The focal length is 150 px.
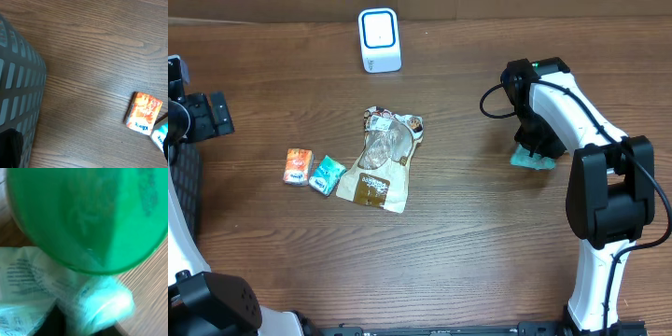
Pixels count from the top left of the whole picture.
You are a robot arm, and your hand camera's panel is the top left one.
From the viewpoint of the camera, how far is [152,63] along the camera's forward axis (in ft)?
1.061

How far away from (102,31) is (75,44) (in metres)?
0.066

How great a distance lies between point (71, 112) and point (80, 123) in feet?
0.105

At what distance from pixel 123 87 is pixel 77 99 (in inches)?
4.08

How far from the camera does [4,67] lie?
0.463 ft

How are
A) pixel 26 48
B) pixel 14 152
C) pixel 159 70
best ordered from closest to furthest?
pixel 14 152 → pixel 26 48 → pixel 159 70

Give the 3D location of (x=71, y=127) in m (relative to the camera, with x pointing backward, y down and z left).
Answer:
(-0.336, 0.096, 0.028)

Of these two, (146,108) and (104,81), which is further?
(104,81)

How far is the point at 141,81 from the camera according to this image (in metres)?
0.325

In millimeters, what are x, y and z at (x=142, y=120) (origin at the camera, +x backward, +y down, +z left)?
(-298, 74, -118)

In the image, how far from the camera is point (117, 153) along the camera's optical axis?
32.7 centimetres

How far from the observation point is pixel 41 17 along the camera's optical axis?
0.343 meters

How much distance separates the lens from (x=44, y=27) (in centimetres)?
34.3

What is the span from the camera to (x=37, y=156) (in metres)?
0.342

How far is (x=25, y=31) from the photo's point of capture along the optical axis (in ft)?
1.136

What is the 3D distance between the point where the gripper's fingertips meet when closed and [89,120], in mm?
243

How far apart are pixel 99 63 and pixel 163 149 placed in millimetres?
255

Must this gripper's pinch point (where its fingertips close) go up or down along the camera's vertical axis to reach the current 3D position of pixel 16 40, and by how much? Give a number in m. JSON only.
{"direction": "up", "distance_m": 0.080}

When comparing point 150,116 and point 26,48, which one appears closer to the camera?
point 26,48

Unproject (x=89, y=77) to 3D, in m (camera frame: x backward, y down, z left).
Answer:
(-0.334, -0.015, -0.013)

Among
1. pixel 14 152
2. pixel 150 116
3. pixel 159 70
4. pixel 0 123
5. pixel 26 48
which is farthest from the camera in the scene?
pixel 159 70

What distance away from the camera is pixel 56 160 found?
33.9cm

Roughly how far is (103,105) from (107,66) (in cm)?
8.5

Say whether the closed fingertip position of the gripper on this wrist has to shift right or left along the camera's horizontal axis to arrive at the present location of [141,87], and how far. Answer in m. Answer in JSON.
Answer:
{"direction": "right", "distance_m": 0.121}

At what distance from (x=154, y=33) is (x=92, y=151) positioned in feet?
0.958

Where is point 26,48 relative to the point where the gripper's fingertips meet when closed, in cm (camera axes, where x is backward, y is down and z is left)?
(-10.4, -7.9, 7.7)
